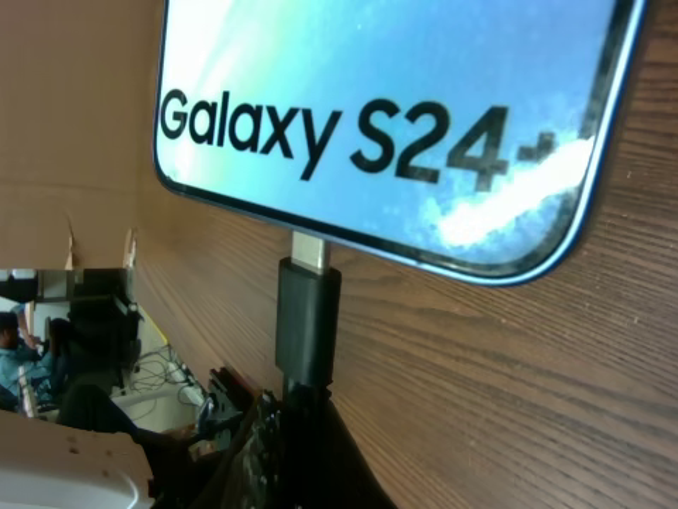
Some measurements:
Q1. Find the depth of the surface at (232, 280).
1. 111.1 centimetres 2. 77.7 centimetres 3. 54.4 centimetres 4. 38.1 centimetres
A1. 3. 54.4 centimetres

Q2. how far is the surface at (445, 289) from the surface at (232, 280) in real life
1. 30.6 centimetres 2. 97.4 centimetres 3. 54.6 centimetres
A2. 1. 30.6 centimetres

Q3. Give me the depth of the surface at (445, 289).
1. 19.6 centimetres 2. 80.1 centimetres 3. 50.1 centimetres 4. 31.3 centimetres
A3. 4. 31.3 centimetres

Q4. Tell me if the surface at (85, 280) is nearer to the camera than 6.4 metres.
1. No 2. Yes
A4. 2. Yes

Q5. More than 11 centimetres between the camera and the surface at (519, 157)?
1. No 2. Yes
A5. 1. No

